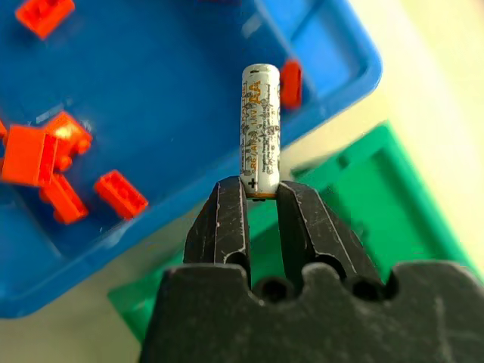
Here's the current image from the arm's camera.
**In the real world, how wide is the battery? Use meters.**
about 0.015 m

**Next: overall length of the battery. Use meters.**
about 0.052 m

